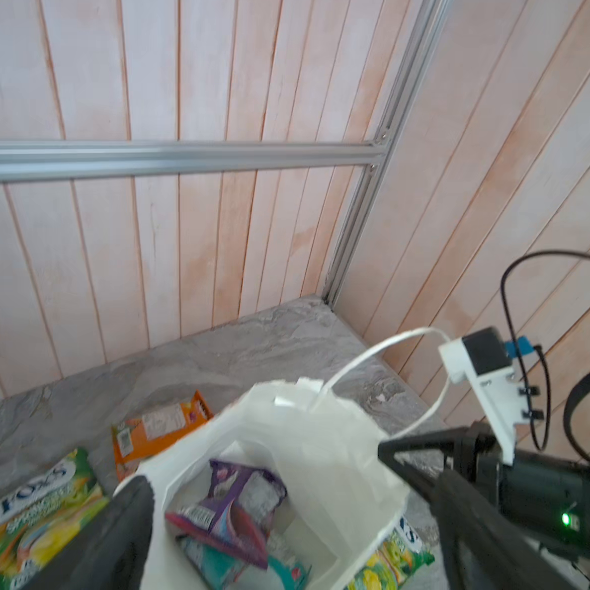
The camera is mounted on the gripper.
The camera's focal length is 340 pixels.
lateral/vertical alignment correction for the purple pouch left by 3.1 inches; down by 12.2 inches
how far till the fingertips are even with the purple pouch ~7.0 inches
